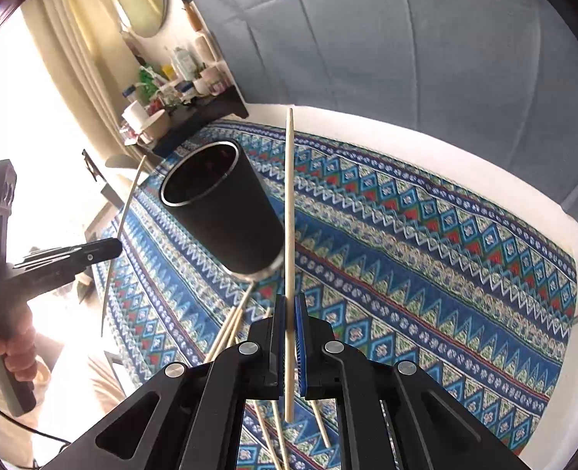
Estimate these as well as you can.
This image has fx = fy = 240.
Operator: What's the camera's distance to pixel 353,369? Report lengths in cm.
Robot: 6.5
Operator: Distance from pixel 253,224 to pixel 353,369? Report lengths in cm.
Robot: 21.8
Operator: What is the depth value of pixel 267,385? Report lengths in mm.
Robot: 65
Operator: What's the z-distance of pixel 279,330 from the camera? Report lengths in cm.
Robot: 9.1
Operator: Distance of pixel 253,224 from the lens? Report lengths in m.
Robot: 0.267
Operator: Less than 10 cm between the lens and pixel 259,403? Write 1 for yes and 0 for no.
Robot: 0
